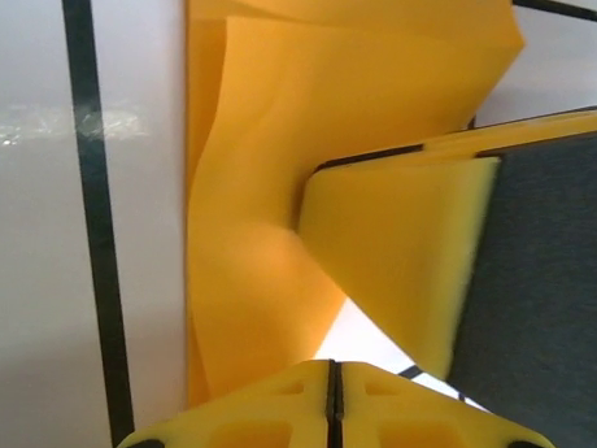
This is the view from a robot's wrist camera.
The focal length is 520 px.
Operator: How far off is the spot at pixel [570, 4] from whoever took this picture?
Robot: 162 millimetres.
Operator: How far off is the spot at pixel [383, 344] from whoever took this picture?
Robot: 130 millimetres.
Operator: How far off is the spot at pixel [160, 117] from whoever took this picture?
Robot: 83 millimetres.
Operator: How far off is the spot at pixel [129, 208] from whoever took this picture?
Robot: 83 millimetres.
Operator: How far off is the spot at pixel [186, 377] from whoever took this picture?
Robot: 95 millimetres.
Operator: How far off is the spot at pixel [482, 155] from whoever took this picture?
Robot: 71 millimetres.
